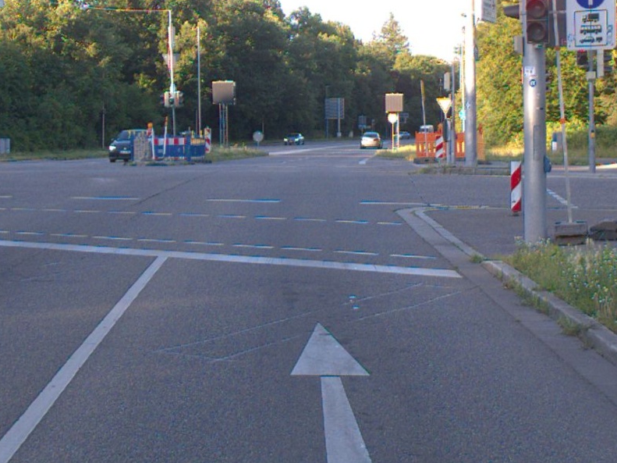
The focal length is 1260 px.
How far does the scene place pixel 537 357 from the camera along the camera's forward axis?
838 centimetres

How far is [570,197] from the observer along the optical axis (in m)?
23.2

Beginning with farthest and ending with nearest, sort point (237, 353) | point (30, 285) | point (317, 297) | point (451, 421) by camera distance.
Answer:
point (30, 285) → point (317, 297) → point (237, 353) → point (451, 421)

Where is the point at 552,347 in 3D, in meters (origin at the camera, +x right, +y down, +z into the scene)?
(1.69, 0.76, 8.83)

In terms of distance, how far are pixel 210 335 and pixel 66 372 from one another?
63.4 inches

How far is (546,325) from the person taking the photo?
9.72 m

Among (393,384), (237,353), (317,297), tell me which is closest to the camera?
(393,384)

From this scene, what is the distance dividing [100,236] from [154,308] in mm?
6220

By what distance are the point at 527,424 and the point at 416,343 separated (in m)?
2.33

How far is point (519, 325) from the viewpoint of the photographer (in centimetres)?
974

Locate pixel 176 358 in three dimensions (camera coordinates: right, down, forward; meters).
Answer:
(-0.85, 0.78, 8.20)

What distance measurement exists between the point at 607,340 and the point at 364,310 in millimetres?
2246

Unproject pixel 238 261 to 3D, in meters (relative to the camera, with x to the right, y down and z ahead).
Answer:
(-0.77, 0.31, 13.80)

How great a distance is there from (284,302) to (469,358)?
2700 mm

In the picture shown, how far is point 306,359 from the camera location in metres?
8.22

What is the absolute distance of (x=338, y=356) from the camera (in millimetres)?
8383

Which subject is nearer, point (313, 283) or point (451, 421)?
point (451, 421)

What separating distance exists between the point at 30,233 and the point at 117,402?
10524 mm

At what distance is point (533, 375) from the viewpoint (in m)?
7.94

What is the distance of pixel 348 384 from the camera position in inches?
296

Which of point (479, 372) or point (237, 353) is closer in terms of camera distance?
point (479, 372)

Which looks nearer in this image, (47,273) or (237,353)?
(237,353)

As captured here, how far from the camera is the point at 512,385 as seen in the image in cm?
751
